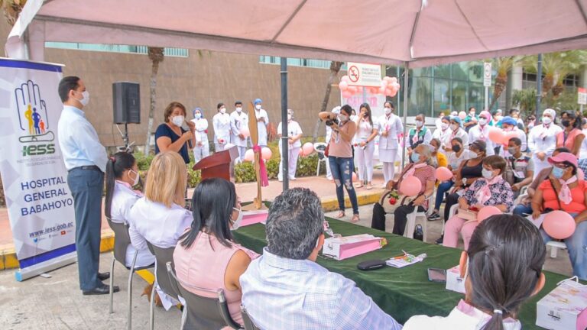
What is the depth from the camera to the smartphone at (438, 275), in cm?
208.6
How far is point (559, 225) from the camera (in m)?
3.426
